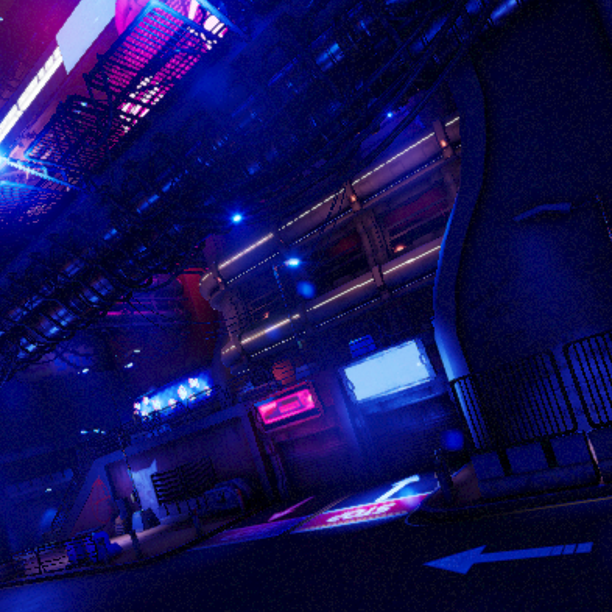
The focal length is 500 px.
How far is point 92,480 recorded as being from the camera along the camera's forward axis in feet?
100

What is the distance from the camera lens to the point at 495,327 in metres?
14.5

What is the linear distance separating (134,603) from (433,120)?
847 inches

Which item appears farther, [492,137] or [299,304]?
[299,304]

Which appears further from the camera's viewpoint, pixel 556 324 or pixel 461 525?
pixel 556 324

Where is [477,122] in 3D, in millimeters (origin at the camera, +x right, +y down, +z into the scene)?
(4921, -5098, 14632)

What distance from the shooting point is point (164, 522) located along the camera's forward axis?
85.3ft

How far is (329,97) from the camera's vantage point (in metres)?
14.5

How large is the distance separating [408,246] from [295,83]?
42.6ft

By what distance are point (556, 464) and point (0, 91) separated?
66.1 meters

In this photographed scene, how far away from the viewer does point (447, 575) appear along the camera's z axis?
7526mm

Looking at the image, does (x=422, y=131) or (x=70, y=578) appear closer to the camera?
(x=70, y=578)

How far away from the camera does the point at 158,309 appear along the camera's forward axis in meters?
43.9

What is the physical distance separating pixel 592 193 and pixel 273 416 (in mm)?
14672

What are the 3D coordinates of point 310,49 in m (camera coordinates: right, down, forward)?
(0.21, -6.09, 13.15)

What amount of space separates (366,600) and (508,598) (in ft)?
8.30

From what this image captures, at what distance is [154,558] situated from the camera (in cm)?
1747

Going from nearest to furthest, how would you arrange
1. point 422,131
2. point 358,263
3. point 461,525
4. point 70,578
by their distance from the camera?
point 461,525, point 70,578, point 422,131, point 358,263

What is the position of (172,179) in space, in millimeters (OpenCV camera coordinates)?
(-4097, -3804, 16857)

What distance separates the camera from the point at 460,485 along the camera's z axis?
1266 cm

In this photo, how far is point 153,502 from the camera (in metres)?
27.5

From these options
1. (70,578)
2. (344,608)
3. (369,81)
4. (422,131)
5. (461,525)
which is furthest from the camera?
(422,131)

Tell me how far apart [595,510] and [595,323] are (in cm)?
627
